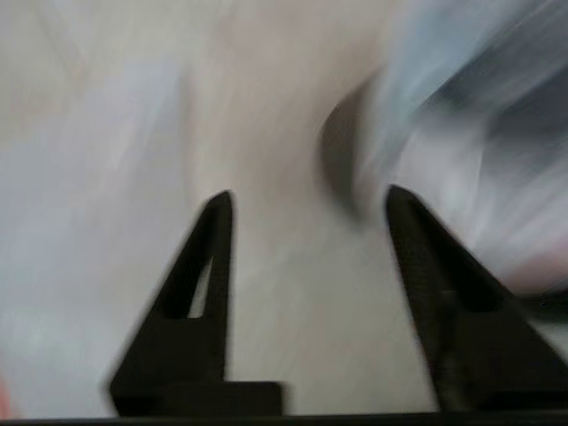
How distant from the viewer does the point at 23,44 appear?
0.46 meters

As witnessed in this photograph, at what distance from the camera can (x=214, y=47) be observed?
0.51 m

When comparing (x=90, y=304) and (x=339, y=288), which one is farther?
(x=339, y=288)

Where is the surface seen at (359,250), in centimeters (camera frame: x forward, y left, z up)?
(54.8, -10.6, -5.3)

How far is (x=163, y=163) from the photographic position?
1.435ft

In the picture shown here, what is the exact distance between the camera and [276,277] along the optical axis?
53.0 centimetres

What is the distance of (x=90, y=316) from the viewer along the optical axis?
0.38 meters

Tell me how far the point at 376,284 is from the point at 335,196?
14.2cm

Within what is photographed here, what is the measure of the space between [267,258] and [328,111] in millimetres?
214

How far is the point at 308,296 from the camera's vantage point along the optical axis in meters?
0.54

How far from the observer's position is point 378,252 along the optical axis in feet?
1.81

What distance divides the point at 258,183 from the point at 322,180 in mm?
87

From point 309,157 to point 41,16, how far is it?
375mm

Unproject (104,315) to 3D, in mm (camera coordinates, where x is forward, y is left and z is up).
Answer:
(378, 179, -101)

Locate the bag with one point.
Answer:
(488, 147)

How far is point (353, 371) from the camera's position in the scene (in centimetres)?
56.4

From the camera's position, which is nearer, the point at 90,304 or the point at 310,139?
the point at 90,304
